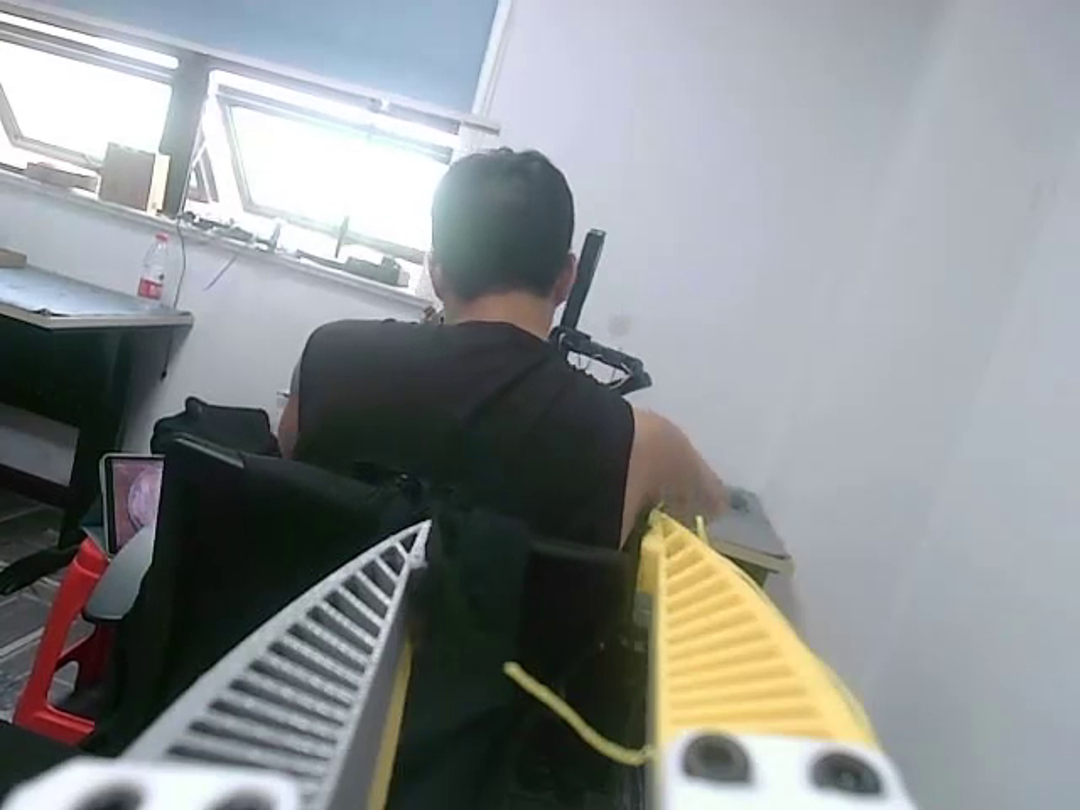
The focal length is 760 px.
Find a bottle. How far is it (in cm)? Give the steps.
Position in the image: (152, 282)
Endpoints: (148, 297), (162, 233)
Span in the image = √((162 − 148)² + (297 − 233)²) = 66 px
Actual span ≈ 22.6 cm
Distance = focal length × actual span ÷ span in the image = 760 × 22.6 ÷ 66 = 260.2 cm
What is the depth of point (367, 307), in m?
2.572
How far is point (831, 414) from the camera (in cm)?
202.7
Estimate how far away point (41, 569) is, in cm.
228.5
